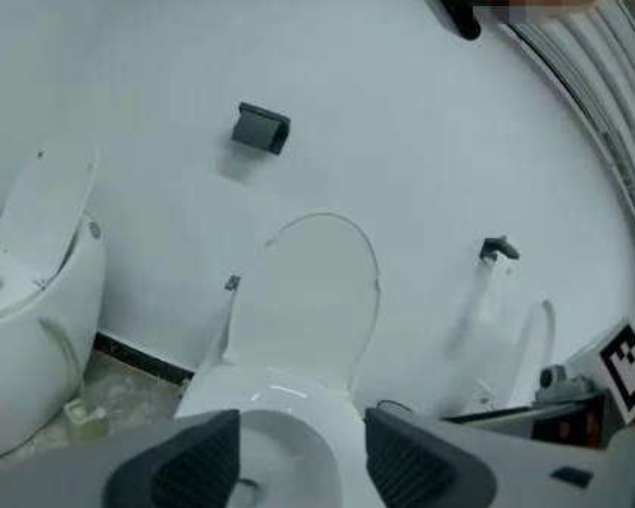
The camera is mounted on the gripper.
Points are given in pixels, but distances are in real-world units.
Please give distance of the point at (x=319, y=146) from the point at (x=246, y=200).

12.9 inches

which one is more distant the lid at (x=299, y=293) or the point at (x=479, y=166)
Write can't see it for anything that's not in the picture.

the point at (x=479, y=166)

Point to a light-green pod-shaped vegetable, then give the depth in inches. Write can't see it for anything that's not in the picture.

can't see it

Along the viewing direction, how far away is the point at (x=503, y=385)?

40.2 inches

